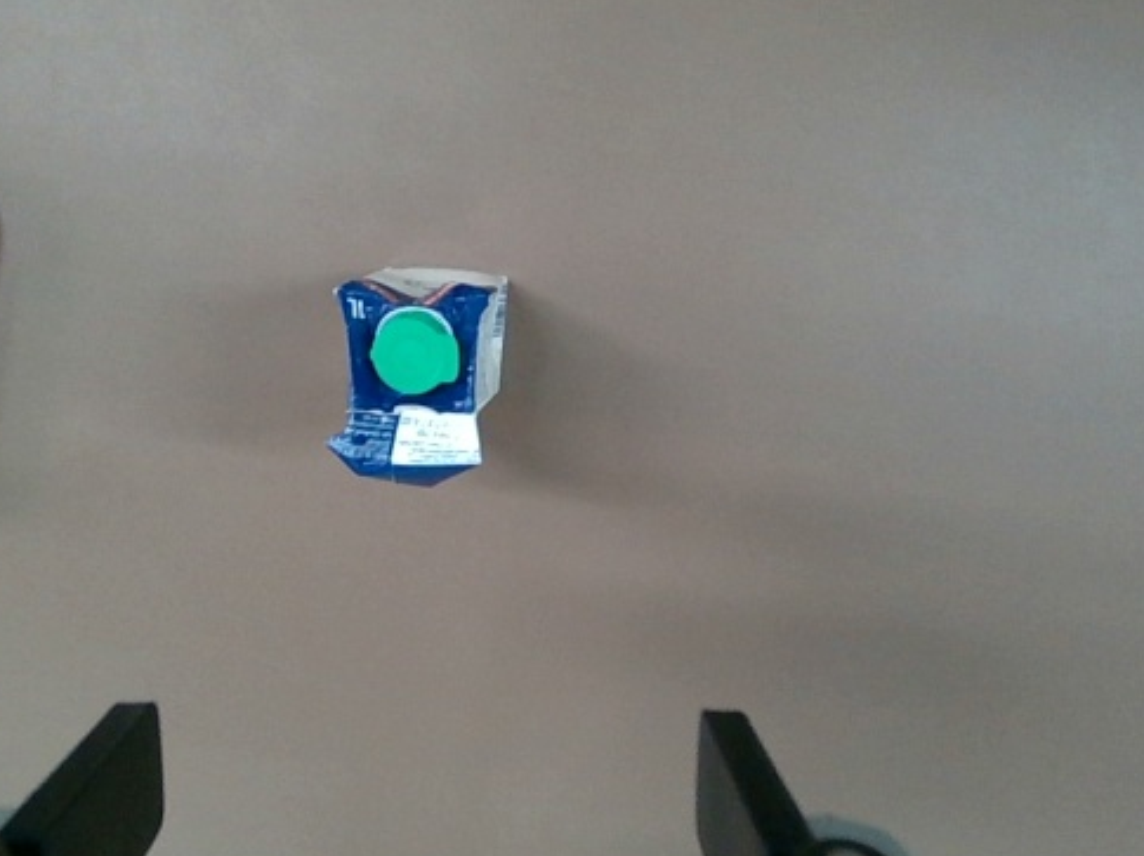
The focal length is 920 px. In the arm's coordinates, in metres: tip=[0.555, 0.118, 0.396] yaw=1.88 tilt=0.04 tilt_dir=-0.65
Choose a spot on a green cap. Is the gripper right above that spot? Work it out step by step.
Green cap: pixel (416, 354)
Spot straight below the gripper: (494, 408)
Error right in the picture: about -0.023 m
Error up in the picture: about 0.052 m
Picture right, in the arm's axes = (cos(yaw), sin(yaw)) = (cos(1.88), sin(1.88)) = (-0.304, 0.953)
Picture up, in the arm's axes = (-sin(yaw), cos(yaw)) = (-0.953, -0.304)
Move = error right * picture right + error up * picture up = -0.023 * (-0.304, 0.953) + 0.052 * (-0.953, -0.304) = (-0.043, -0.038) m
Goal = tip + move = (0.555, 0.118) + (-0.043, -0.038) = (0.512, 0.080) m
Distance to move = sqrt((-0.043)^2 + (-0.038)^2) = 0.057 m
Lined up (within 0.02 m)? 0.057 >= 0.02, so no
